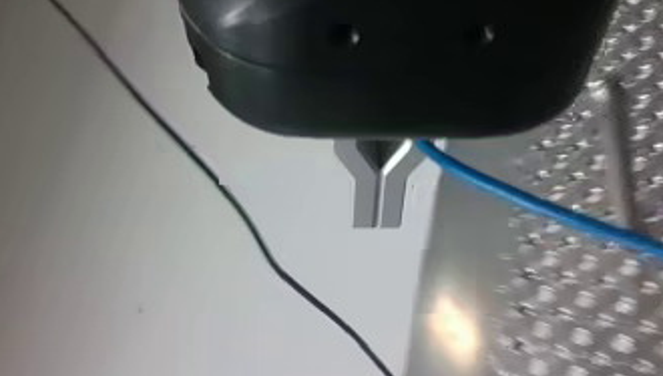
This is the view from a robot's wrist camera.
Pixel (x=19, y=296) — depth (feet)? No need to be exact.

5

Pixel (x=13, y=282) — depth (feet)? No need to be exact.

5

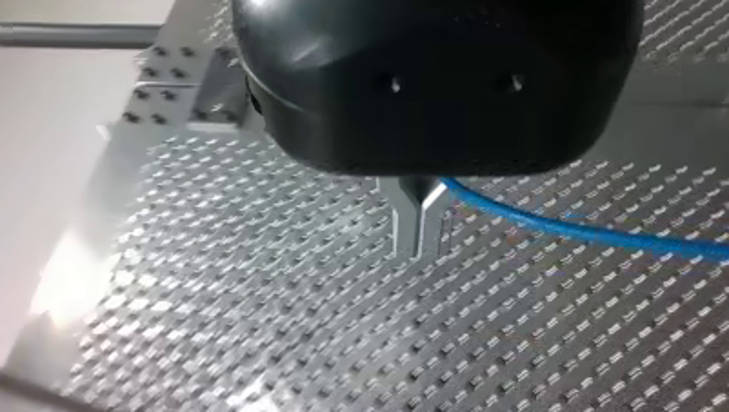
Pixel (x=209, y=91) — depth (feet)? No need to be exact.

2

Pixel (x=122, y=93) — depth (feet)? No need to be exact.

2

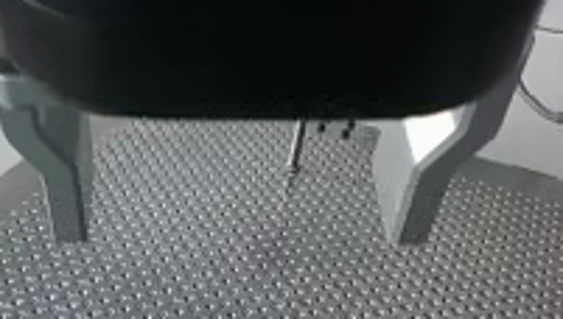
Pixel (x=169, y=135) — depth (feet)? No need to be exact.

3

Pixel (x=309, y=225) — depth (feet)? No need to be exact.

3

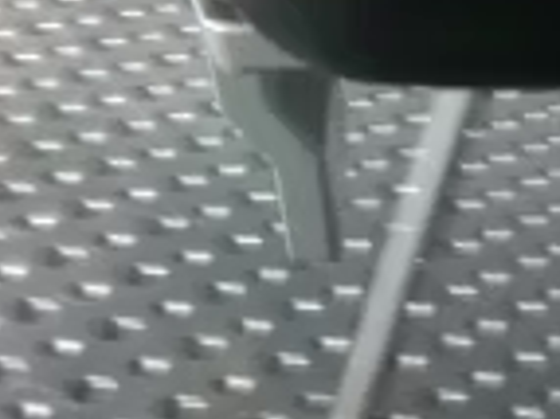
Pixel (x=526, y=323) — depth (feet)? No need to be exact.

1

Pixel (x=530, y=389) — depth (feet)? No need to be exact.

1

